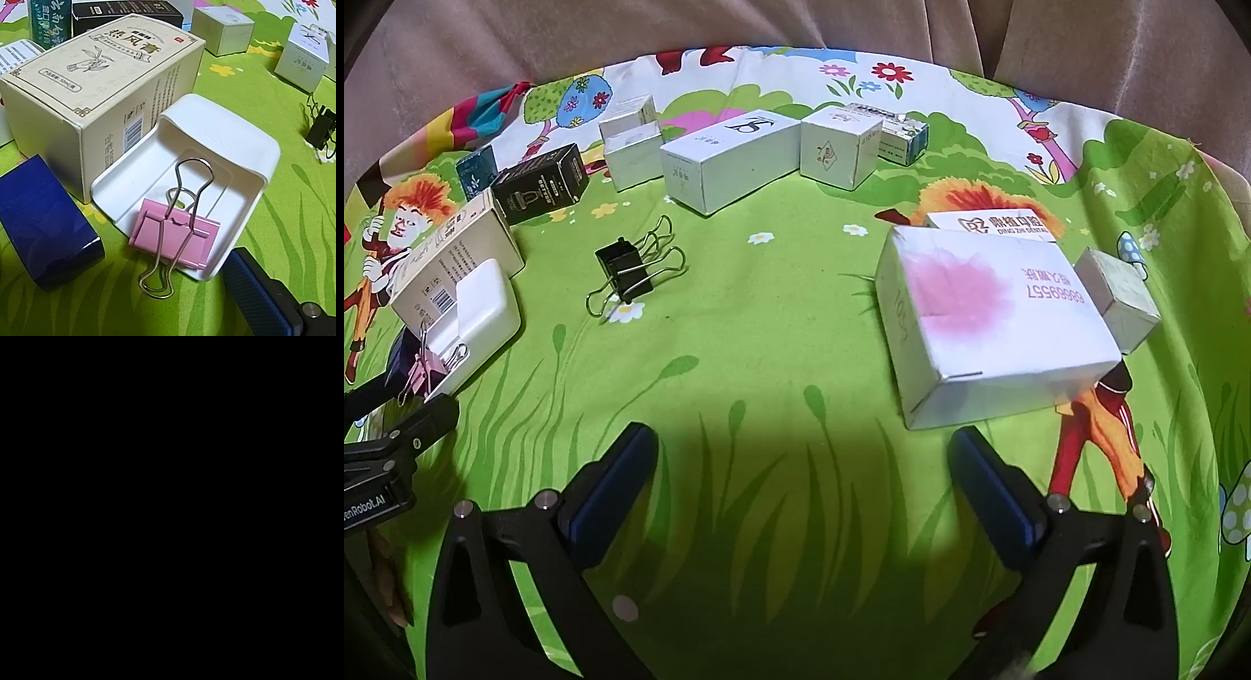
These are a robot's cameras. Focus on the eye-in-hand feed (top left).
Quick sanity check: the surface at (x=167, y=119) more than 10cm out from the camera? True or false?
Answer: true
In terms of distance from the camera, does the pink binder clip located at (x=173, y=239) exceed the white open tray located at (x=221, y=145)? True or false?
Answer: false
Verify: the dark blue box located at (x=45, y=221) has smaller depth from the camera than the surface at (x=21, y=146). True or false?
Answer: true
